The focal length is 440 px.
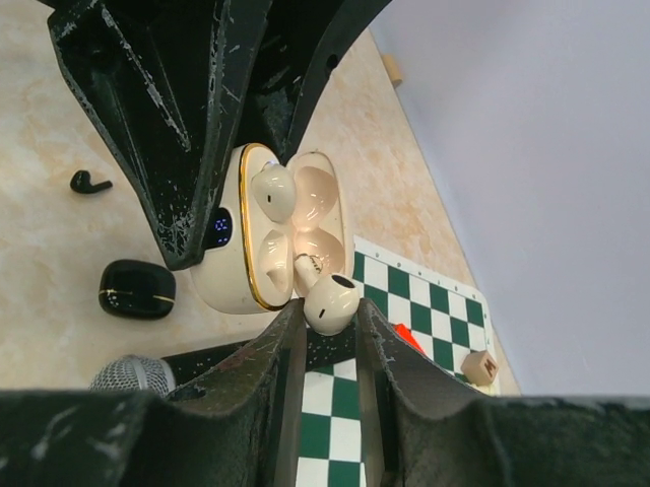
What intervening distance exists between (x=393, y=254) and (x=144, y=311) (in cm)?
31.6

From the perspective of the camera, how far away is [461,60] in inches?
25.73

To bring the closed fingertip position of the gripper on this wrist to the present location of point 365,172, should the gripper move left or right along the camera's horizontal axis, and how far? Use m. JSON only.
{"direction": "right", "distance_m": 0.052}

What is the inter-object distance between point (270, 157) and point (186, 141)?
1.06 inches

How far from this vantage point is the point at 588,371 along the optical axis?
0.564 metres

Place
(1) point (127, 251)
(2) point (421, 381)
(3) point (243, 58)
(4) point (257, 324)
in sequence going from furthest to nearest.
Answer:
(4) point (257, 324), (1) point (127, 251), (3) point (243, 58), (2) point (421, 381)

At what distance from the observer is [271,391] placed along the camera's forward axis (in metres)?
0.083

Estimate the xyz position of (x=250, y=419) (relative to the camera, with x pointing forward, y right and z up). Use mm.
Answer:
(62, -10, -25)

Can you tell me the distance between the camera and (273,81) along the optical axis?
6.24 inches

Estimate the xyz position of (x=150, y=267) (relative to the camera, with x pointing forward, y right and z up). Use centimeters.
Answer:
(34.1, -13.3, -1.8)

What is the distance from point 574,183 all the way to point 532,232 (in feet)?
0.279

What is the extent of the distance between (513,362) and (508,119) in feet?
1.157

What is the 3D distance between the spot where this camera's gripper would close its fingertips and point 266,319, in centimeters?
27.0

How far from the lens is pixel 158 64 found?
13.7cm

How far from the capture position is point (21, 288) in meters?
0.304

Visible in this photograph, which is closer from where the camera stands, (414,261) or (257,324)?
(257,324)

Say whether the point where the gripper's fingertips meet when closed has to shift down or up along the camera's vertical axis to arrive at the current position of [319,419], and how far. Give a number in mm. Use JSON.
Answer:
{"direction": "down", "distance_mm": 140}

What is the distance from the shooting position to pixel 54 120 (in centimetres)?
36.1

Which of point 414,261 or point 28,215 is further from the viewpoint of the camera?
point 414,261

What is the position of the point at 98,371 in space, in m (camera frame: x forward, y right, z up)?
(0.311, -0.159, -0.090)

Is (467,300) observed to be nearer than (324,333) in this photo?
No

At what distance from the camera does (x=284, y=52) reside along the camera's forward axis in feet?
0.513

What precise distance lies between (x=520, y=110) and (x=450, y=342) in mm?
334

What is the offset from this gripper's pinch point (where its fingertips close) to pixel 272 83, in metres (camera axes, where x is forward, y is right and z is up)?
(0.010, -0.021, 0.079)

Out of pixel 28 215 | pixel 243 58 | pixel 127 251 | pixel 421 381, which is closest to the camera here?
pixel 421 381

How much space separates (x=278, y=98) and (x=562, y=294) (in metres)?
0.554

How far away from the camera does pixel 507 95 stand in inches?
23.94
